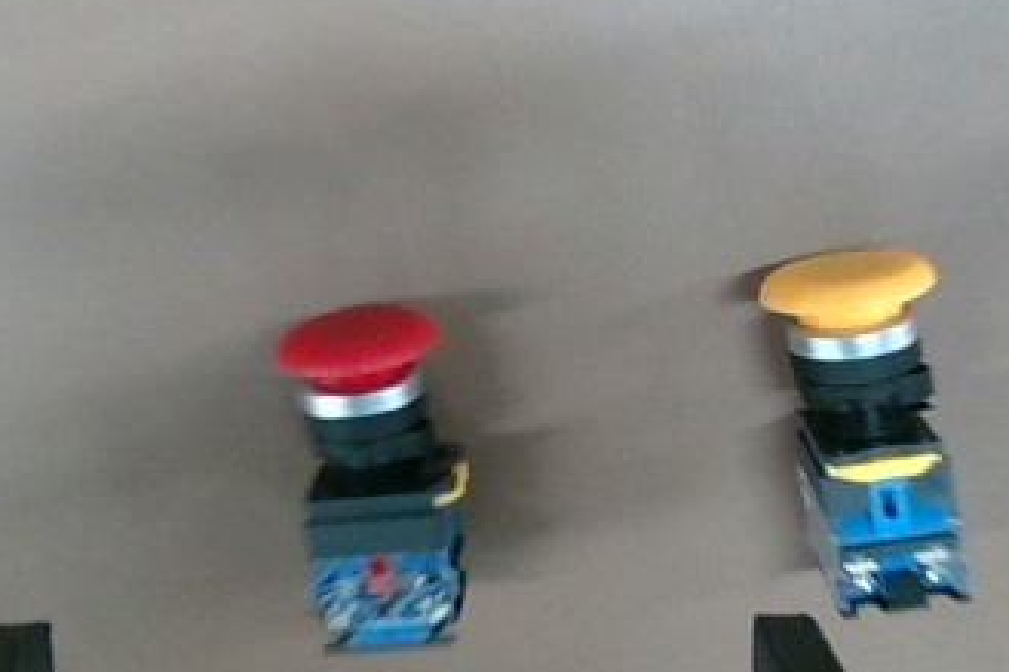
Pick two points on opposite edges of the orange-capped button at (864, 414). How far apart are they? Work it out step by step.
Actual size ≈ 8.0 cm
Endpoints: (842, 249), (891, 605)
Size in pixels = √((891 - 842)² + (605 - 249)²) = 359 px
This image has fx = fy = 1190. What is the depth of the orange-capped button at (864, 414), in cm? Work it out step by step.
Distance = focal length · actual size / size in pixels = 1190 · 8.0 / 359 = 26.5 cm
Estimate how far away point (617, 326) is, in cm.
29.3
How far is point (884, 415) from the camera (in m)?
0.26
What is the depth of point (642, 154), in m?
0.28
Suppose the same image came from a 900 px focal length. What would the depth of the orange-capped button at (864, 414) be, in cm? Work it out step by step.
Distance = focal length · actual size / size in pixels = 900 · 8.0 / 359 = 20.1 cm
